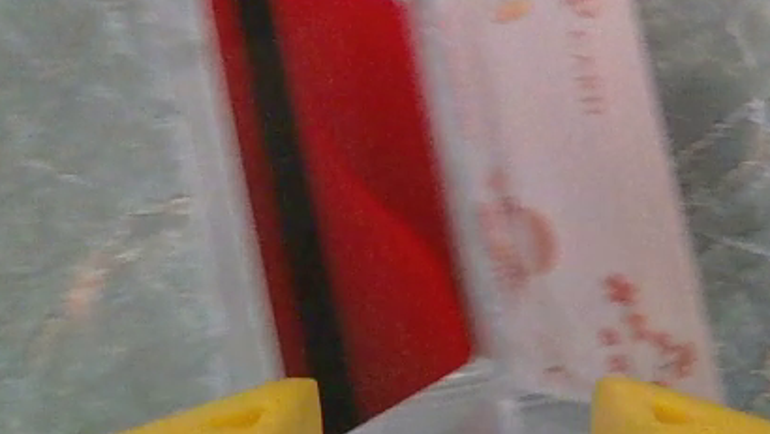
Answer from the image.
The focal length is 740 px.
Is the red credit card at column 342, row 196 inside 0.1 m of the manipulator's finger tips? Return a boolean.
True

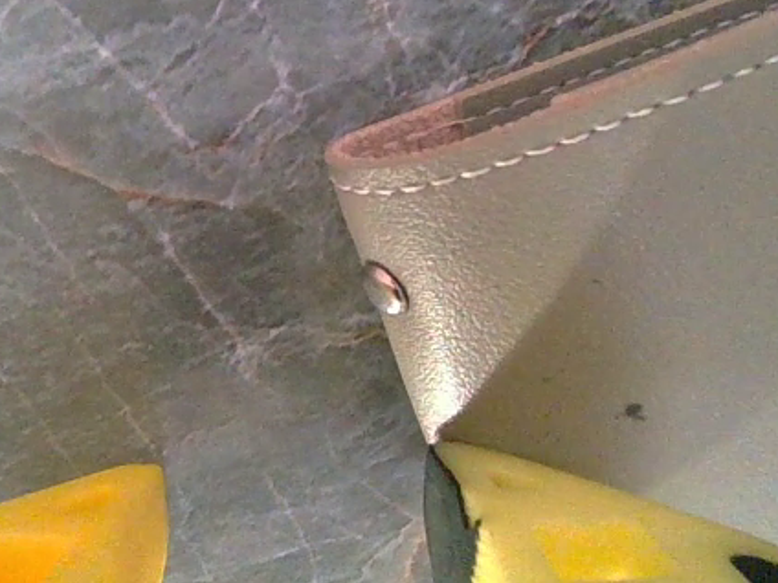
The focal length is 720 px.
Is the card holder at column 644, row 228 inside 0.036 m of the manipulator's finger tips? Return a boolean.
False

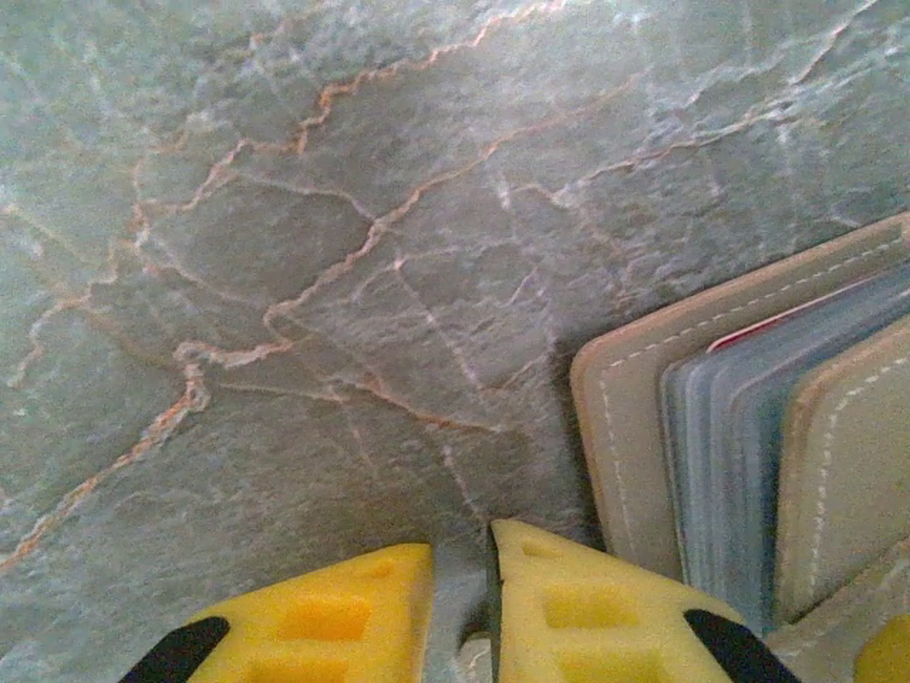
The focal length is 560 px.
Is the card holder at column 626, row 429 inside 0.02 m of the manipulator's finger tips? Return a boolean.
False

